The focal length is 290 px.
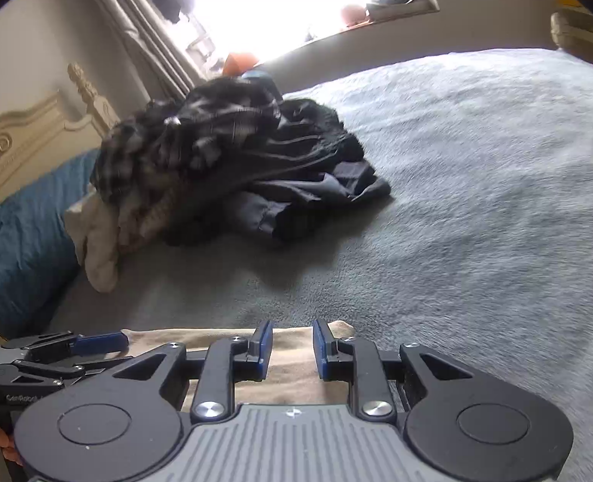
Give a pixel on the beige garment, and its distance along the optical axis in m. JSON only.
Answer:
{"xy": [288, 375], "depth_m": 0.155}

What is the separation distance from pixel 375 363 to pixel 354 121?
46.6 centimetres

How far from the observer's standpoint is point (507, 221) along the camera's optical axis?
0.613 ft

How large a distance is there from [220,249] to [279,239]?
104mm

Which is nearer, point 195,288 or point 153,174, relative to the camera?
point 195,288

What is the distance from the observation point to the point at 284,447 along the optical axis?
40 millimetres

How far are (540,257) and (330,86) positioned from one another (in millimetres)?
767

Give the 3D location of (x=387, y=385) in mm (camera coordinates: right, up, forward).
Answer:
(24, -37, 65)

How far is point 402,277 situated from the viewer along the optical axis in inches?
7.92

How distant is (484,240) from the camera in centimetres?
18.7

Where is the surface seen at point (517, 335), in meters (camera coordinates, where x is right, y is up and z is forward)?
(0.136, -0.055, 0.129)

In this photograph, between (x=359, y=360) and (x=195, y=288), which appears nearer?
(x=359, y=360)

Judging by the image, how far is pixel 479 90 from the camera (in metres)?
0.378

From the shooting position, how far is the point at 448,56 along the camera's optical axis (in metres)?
0.619

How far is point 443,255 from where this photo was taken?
19.7 centimetres

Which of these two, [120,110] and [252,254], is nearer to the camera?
[252,254]

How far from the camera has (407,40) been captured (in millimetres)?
1135

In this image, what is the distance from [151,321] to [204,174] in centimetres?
20.1

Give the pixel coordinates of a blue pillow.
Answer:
(23, 240)
